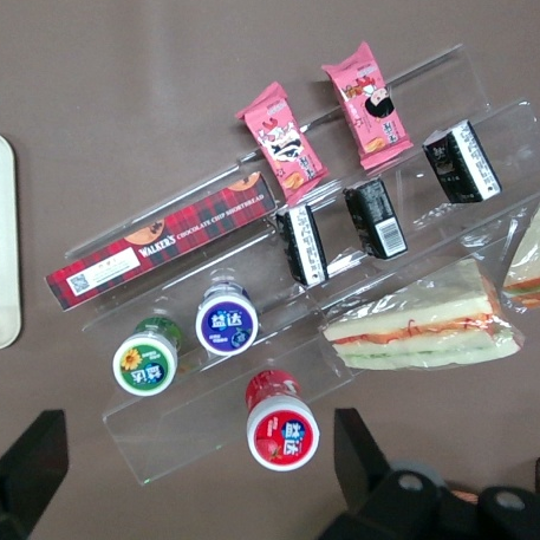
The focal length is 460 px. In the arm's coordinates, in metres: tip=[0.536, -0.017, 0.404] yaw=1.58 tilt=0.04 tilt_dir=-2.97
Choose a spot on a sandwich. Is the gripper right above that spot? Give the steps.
Sandwich: at (442, 320)
Going straight down, the gripper lands at: (226, 290)
Offset right in the picture ~ 0.163 m
Offset up in the picture ~ -0.013 m
Picture right, in the arm's axes = (cos(yaw), sin(yaw)) = (cos(1.58), sin(1.58)) = (-0.009, 1.000)
Picture up, in the arm's axes = (-sin(yaw), cos(yaw)) = (-1.000, -0.009)
Move = offset right * picture right + offset up * picture up = 0.163 * (-0.009, 1.000) + (-0.013) * (-1.000, -0.009) = (0.012, 0.163) m
Target = tip + move = (0.536, -0.017) + (0.012, 0.163) = (0.548, 0.146) m
Distance to move = sqrt(0.012**2 + 0.163**2) = 0.163 m
Lined up (within 0.02 m)? 0.163 >= 0.02, so no
